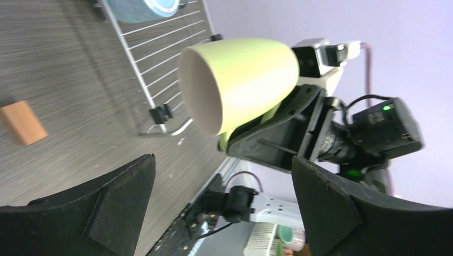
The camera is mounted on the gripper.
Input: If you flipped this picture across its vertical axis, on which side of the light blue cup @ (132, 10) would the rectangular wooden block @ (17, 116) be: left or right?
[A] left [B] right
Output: B
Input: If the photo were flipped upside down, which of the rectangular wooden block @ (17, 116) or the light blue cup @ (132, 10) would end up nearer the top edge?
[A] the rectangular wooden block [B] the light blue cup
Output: A
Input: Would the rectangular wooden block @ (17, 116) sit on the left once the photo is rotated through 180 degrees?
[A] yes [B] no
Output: B
